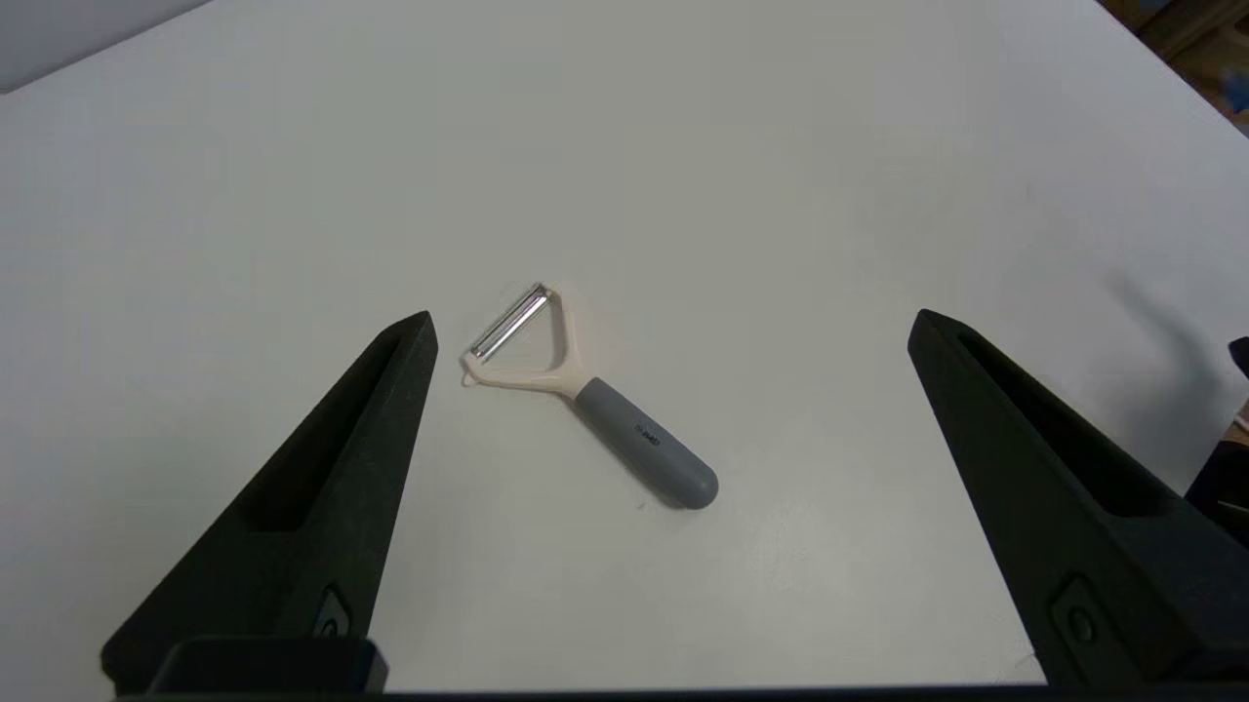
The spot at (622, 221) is 0.0 cm above the table.
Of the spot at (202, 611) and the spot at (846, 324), the spot at (846, 324) is lower.
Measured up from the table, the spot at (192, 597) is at 24.7 cm.
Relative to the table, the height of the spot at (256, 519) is 23.9 cm.
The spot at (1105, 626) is 25.3 cm above the table.
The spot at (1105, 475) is 25.0 cm above the table.
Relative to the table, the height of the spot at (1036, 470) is 24.7 cm.
